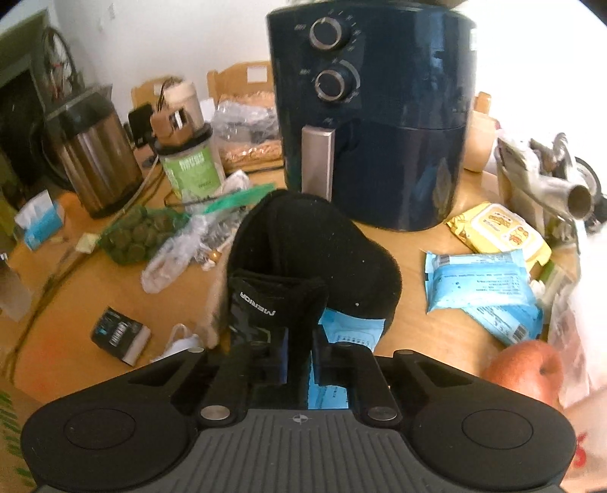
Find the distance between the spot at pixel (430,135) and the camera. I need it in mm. 236 millimetres
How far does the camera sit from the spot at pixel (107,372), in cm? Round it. 25 centimetres
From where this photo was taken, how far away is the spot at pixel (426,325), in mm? 258 millimetres
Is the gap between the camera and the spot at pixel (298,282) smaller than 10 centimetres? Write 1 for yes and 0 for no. 0
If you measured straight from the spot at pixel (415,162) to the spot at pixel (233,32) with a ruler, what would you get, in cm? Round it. 73 centimetres
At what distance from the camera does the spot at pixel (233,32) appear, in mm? 604 millimetres
